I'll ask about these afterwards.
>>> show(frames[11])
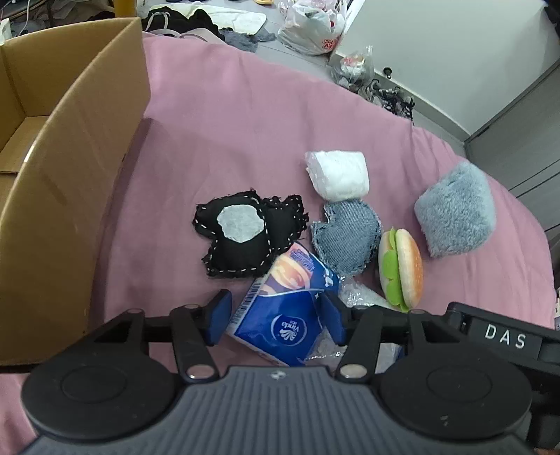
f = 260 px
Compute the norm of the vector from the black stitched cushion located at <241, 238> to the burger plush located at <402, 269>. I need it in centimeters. Around 10.6 cm.
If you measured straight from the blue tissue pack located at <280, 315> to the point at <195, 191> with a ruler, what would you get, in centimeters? Looks like 10.0 cm.
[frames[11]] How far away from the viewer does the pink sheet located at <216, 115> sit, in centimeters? 19.6 cm or so.
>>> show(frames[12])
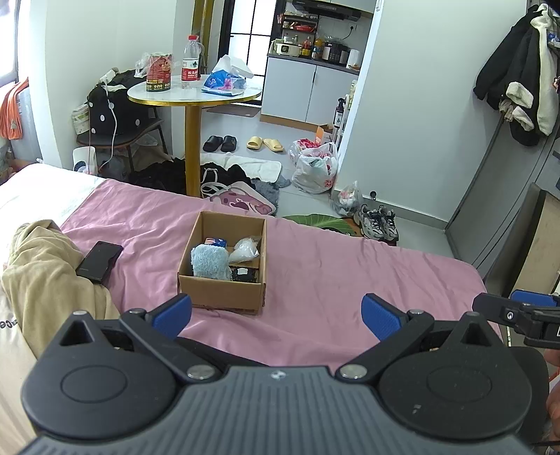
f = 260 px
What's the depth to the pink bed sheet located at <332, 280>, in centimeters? 59.2 cm or so.
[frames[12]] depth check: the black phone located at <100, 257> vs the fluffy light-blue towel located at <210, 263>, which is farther The black phone is farther.
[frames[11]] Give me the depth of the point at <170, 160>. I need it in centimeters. Roughly 17.5 cm.
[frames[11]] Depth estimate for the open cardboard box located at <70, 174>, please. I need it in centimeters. Roughly 8.6 cm.
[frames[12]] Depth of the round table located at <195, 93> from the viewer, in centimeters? The depth is 79.5 cm.
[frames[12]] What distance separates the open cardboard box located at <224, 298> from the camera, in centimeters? Looks like 45.1 cm.
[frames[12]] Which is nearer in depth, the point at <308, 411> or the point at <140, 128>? I'd say the point at <308, 411>.
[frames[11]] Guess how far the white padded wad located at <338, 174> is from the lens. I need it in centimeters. Roughly 18.1 cm from the viewpoint.
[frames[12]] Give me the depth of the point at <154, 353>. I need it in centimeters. About 6.6 cm.
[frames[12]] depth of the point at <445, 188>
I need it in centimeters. Looks like 145.8 cm.
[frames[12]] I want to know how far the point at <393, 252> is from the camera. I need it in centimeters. I'd estimate 69.0 cm.
